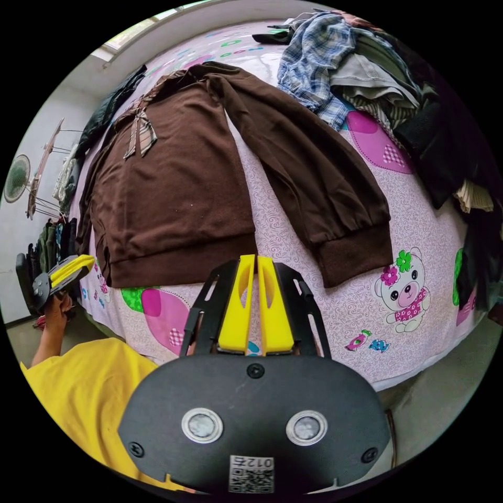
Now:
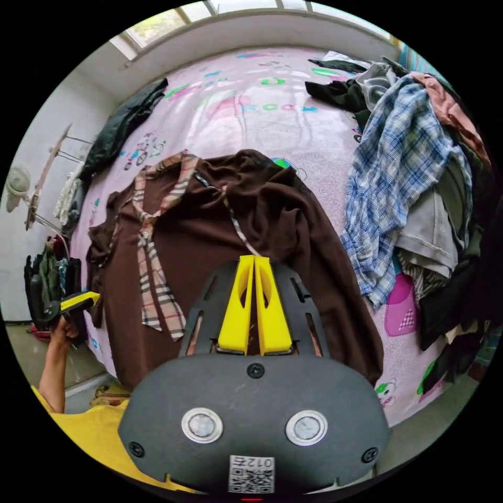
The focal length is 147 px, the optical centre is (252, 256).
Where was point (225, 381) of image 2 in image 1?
on the gripper
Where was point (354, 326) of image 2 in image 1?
[310, 136]
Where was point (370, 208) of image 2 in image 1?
[296, 69]
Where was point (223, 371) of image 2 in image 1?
on the gripper
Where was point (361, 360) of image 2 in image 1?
[343, 179]
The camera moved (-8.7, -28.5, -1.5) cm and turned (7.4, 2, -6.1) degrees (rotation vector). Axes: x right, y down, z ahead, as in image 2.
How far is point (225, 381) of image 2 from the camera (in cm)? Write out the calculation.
In image 1: it moves with the camera, so can't triangulate
Depth by eye ≈ 4.0 cm
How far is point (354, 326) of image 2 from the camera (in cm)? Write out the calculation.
In image 1: (310, 136)
Lens distortion: too large to triangulate
Depth by eye ≈ 21.7 cm
